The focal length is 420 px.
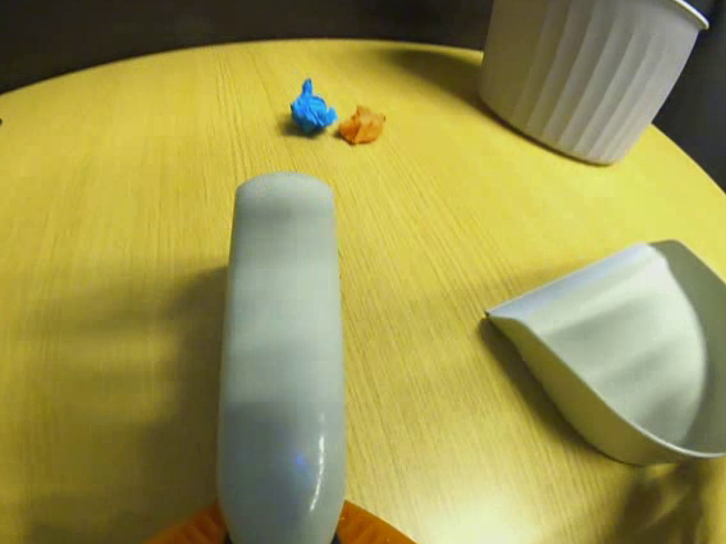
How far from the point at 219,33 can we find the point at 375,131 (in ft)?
1.005

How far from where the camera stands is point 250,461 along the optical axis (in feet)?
0.293

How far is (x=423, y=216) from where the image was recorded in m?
0.273

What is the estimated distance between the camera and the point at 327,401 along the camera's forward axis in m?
0.103

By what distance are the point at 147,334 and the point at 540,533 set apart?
0.766 ft

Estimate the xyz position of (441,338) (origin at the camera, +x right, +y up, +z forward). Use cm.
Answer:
(4.2, -3.9, 21.4)

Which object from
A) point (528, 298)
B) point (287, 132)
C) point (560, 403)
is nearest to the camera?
point (560, 403)

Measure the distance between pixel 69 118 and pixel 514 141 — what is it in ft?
1.446

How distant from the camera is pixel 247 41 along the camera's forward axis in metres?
0.454

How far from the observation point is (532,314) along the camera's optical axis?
220mm

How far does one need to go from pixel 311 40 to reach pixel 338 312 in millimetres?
524

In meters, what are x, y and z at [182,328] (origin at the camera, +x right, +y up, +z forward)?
(-0.090, -0.031, 0.190)

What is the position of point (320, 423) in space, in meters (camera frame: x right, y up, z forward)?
(-0.010, -0.044, 0.099)

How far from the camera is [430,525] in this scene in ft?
0.489

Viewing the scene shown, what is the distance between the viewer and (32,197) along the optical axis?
0.234 meters

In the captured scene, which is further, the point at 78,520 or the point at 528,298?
the point at 528,298

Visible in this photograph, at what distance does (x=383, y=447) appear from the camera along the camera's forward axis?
0.559 feet

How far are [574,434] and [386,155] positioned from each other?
255 mm

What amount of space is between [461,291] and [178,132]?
261 mm

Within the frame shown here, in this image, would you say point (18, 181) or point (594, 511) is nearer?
point (594, 511)

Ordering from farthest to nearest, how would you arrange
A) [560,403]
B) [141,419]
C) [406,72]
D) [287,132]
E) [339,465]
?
[406,72] > [287,132] > [560,403] > [141,419] > [339,465]

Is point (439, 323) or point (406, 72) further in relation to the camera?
point (406, 72)

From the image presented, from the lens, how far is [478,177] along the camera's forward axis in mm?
317
